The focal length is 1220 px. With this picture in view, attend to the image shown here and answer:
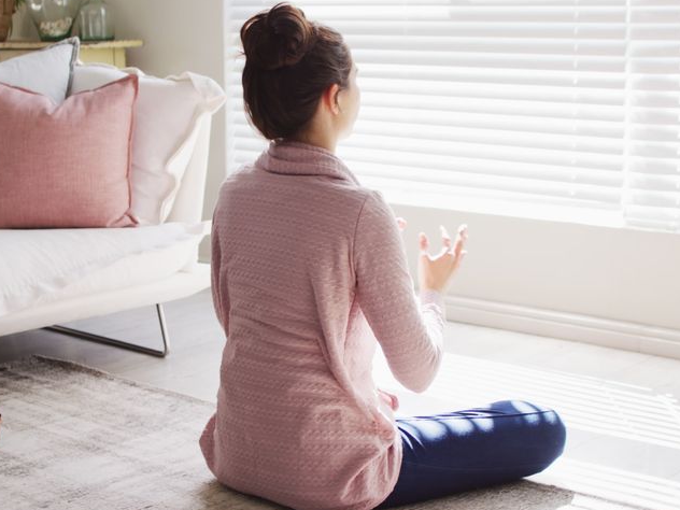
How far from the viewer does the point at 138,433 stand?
2.79 metres

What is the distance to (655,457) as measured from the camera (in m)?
2.68

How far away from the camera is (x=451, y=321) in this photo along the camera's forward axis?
3.99m

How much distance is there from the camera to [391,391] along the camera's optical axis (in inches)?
126

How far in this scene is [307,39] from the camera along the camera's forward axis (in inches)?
79.7

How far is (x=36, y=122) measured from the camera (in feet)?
10.5

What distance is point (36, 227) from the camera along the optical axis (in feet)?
10.6

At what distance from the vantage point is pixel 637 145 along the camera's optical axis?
3535 mm

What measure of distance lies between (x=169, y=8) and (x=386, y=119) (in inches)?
44.6

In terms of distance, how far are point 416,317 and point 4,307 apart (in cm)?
128

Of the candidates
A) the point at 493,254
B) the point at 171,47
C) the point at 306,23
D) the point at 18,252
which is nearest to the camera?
the point at 306,23

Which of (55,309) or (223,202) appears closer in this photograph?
(223,202)

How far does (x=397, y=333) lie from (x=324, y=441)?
0.79ft

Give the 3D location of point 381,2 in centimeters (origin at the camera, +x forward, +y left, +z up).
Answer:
(411, -14, 85)

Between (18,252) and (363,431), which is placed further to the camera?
(18,252)

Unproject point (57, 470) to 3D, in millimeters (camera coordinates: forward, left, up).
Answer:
(2558, 595, -455)

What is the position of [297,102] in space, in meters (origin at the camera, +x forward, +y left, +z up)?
(2.08, 0.07, 0.26)

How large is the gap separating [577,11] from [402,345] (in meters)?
1.85

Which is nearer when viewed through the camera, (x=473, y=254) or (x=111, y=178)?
(x=111, y=178)

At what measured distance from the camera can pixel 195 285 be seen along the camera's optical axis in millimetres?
3502

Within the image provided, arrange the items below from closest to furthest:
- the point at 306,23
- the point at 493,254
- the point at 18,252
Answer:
1. the point at 306,23
2. the point at 18,252
3. the point at 493,254

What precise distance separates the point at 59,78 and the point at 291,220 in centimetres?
160

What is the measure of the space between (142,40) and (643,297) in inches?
91.5
